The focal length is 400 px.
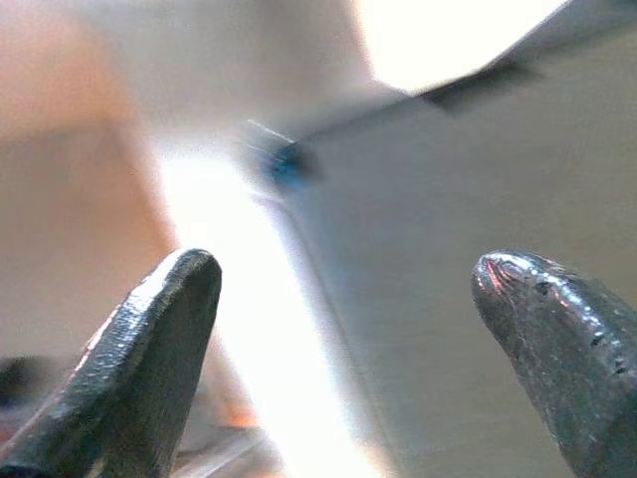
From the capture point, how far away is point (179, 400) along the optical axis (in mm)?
77

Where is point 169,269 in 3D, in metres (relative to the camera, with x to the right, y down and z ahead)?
(-0.030, 0.008, 0.084)

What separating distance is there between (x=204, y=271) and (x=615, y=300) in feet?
0.267

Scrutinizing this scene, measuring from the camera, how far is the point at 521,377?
84 millimetres

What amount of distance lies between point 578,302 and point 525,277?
0.043ft

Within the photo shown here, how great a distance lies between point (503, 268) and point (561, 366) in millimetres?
24

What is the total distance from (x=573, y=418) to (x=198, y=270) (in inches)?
3.07

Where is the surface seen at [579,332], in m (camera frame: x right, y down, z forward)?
(0.046, 0.017, 0.069)

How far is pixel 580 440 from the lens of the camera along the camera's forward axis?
67 mm

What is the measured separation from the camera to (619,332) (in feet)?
0.208

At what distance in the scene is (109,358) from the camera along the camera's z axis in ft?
0.198

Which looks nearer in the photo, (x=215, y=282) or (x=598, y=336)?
(x=598, y=336)

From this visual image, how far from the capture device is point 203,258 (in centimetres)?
9.5

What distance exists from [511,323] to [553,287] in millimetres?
15

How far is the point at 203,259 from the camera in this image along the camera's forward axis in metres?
0.095

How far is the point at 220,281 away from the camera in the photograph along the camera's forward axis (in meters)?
0.106

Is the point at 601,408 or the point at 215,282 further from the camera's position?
the point at 215,282

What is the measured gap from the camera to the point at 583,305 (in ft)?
0.228

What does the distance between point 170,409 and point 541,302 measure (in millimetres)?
73

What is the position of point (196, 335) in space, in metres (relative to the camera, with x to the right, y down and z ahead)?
(-0.026, 0.022, 0.087)
